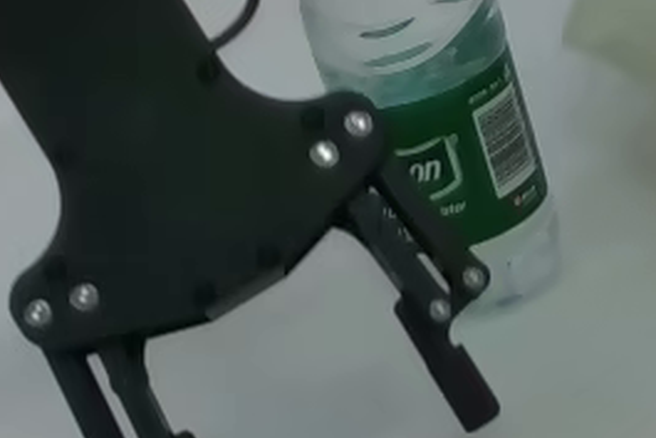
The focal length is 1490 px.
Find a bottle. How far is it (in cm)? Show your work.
Pixel: (399, 11)
Opposite edges: (316, 55), (496, 1)
Size in the image = √((496 - 316)² + (55 - 1)²) = 188 px
Actual size ≈ 5.8 cm
Depth = focal length × actual size / size in the image = 1490 × 5.8 / 188 = 46.0 cm
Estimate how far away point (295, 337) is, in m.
0.519
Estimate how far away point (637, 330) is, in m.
0.464
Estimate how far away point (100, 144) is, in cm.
31.0
